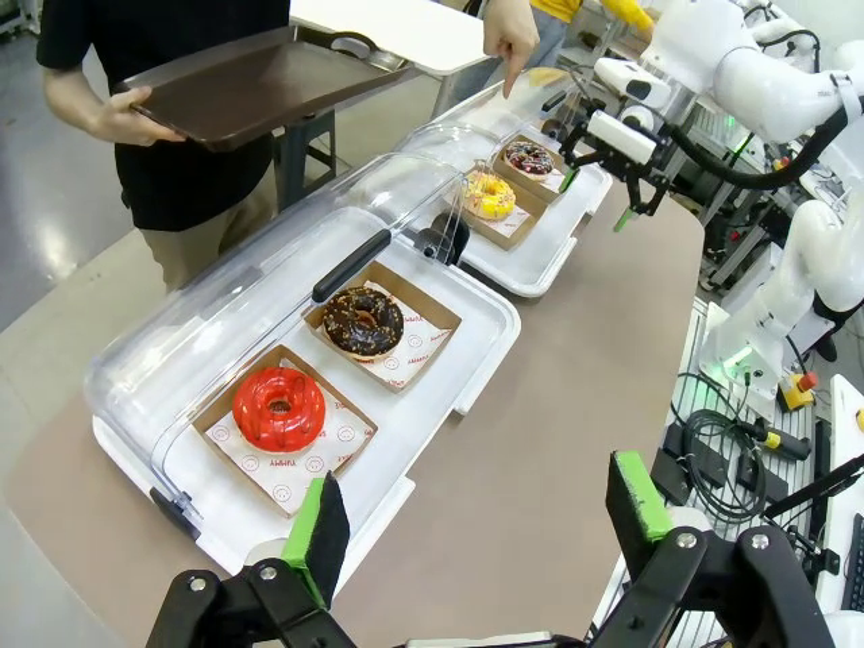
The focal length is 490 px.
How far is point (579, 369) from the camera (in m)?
0.739
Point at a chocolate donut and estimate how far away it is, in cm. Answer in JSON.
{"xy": [365, 324], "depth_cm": 58.7}
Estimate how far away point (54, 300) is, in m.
1.323
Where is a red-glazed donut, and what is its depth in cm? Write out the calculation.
Position in the image: (277, 401)
Endpoints: (232, 409), (324, 409)
Apparent size = 324 − 232 = 92 px
True size ≈ 9.5 cm
Depth = focal length × true size / apparent size = 490 × 9.5 / 92 = 50.6 cm
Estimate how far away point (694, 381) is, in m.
0.982
